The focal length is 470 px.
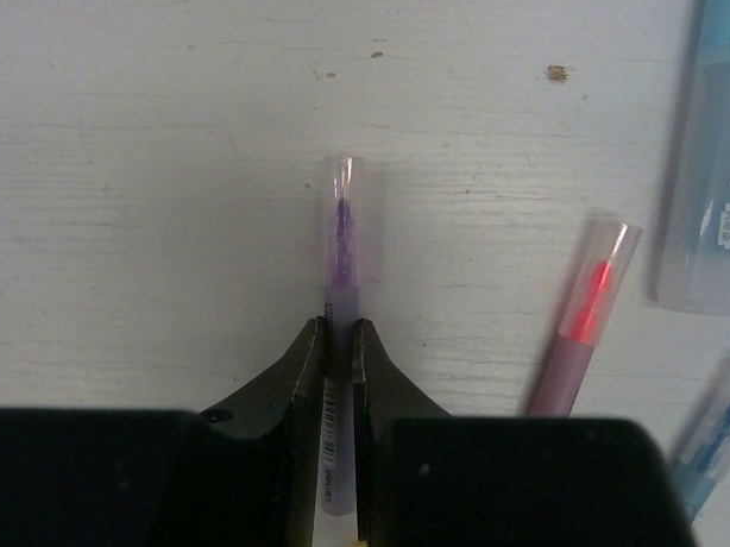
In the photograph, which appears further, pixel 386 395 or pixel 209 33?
pixel 209 33

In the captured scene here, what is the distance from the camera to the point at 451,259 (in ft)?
0.490

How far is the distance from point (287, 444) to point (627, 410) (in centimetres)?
13.1

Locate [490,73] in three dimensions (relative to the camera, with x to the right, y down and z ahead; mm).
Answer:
(38, -61, 143)

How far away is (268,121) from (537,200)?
3.47 inches

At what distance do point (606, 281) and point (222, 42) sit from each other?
0.458ft

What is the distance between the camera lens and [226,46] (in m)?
0.142

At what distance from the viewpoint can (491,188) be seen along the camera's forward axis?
0.147m

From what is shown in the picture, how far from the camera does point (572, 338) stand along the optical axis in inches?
5.68

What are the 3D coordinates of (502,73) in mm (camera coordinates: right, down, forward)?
(42, -61, 143)

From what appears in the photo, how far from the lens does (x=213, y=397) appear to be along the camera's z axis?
0.507 feet

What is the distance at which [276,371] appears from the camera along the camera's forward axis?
99mm

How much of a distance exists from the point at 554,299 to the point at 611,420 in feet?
0.406

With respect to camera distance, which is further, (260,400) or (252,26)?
(252,26)

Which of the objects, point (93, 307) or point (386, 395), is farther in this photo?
point (93, 307)

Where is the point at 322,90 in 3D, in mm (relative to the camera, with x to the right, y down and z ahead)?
(-13, -56, 144)

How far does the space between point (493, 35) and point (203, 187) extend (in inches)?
3.98

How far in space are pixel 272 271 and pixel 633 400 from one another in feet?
0.417

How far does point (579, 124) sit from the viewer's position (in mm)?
145

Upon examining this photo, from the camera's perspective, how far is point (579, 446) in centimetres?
3.3

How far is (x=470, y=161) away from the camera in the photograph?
14.6 cm
